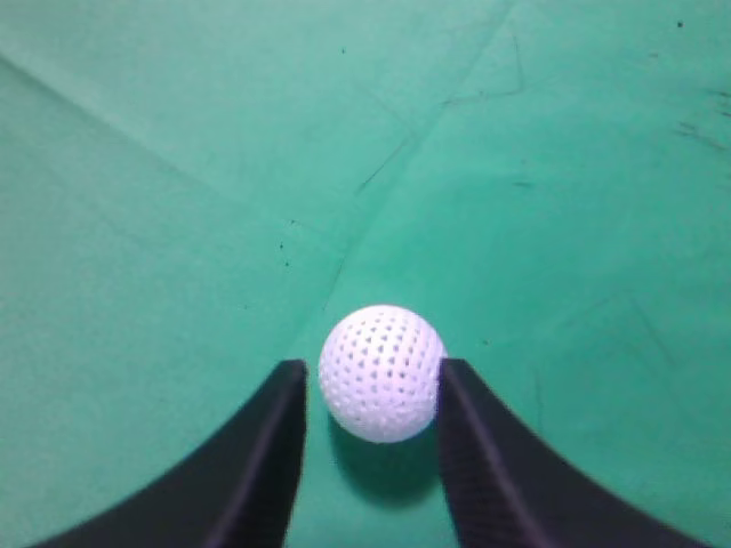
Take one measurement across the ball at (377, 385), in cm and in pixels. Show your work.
Physical size ≈ 3.9 cm
Edges: (367, 440), (392, 306)
Size in pixels = √((392 - 367)² + (440 - 306)²) = 136 px
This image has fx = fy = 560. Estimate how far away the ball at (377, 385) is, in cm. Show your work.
Distance = focal length × physical size / size in pixels = 560 × 3.9 / 136 = 16.1 cm
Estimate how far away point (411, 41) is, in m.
0.227
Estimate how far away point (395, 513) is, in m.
0.187
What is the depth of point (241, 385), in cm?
19.8
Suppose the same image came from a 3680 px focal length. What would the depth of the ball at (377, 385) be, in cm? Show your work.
Distance = focal length × physical size / size in pixels = 3680 × 3.9 / 136 = 105.5 cm
